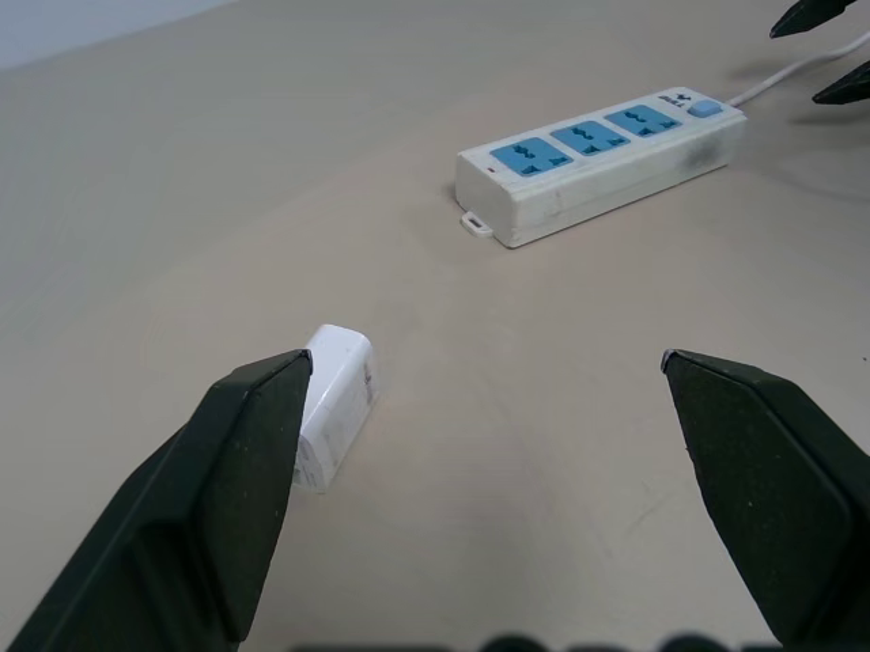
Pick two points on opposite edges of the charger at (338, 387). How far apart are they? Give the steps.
True size ≈ 5.4 cm
Opposite edges: (329, 484), (345, 328)
Size in pixels = √((345 - 329)² + (484 - 328)²) = 157 px
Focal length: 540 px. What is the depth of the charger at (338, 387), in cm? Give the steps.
Depth = focal length · true size / size in pixels = 540 · 5.4 / 157 = 18.6 cm
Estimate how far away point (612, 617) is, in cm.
15.4
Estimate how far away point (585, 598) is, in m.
0.158
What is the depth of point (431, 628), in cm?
15.3
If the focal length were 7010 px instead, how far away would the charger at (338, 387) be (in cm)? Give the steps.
Depth = focal length · true size / size in pixels = 7010 · 5.4 / 157 = 241.1 cm
